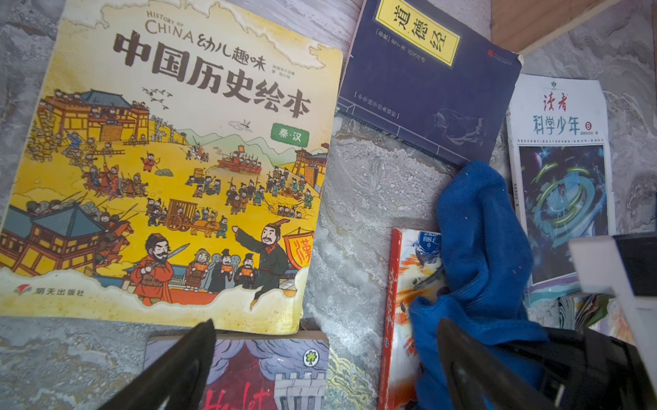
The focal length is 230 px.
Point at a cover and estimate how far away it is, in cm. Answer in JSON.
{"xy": [557, 108], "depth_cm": 30.4}
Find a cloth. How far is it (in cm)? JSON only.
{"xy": [484, 246], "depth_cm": 21.8}
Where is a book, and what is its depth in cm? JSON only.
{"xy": [429, 79], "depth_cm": 23.0}
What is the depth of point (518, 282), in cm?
20.2
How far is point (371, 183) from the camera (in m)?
0.220
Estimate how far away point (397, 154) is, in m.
0.230
